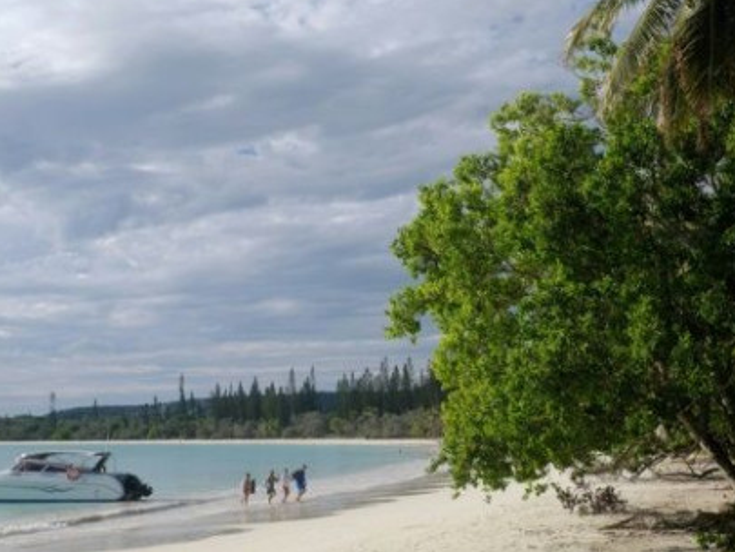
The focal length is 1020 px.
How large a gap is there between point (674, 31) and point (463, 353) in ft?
21.2

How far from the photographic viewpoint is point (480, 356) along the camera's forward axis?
17360 millimetres

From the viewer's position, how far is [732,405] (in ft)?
58.9

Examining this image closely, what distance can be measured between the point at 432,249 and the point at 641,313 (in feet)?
19.1

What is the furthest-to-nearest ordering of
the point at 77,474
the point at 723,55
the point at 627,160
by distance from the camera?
the point at 77,474 > the point at 627,160 > the point at 723,55

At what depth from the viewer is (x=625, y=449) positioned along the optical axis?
1999 centimetres

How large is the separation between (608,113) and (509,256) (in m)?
3.04

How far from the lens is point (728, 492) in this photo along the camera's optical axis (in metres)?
26.7

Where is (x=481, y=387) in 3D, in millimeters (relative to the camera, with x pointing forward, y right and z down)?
(16903, 1892, 1845)

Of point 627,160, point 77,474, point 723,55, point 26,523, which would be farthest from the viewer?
point 77,474

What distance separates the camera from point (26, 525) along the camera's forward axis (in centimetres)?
3854

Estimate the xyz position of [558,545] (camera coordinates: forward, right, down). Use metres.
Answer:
(18.75, 3.48, 4.92)

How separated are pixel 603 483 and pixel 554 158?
73.1ft

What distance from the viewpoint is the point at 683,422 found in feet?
61.9

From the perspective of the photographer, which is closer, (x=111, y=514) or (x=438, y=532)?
(x=438, y=532)

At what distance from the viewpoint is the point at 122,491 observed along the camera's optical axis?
5105cm

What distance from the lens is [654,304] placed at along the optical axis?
1590cm

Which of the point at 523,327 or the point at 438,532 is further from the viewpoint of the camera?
the point at 438,532

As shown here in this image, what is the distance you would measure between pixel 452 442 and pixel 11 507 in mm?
41367

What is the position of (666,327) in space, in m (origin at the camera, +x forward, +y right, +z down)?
(15.88, 4.65, 0.80)

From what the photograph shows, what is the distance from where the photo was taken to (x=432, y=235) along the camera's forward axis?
63.4ft

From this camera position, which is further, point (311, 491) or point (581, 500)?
point (311, 491)

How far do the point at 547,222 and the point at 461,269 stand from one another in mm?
2400
